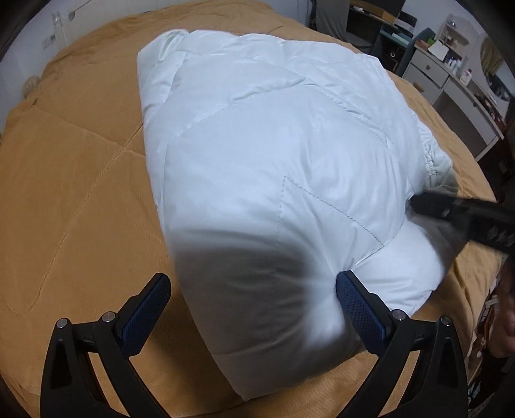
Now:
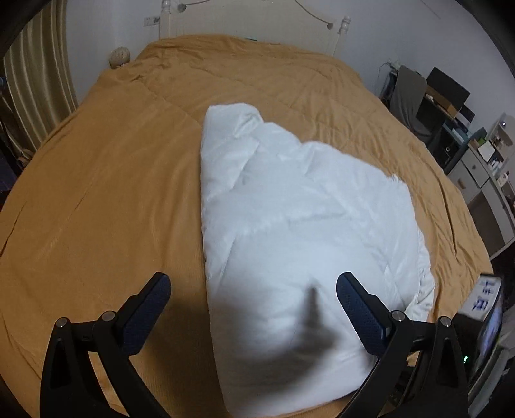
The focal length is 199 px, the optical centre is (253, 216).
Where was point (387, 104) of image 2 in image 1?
[314, 27]
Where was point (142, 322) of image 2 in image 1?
on the gripper
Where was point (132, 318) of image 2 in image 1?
on the gripper
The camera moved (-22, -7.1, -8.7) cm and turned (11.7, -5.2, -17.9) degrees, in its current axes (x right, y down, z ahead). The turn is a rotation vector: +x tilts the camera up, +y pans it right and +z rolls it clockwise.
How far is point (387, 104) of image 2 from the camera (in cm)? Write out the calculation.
Same point in image 1: (314, 27)
Lens distortion: too large to triangulate
Estimated depth ≈ 153.5 cm
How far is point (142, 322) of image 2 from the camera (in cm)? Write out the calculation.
Same point in image 1: it moves with the camera, so can't triangulate
Estimated depth ≈ 7.3 cm
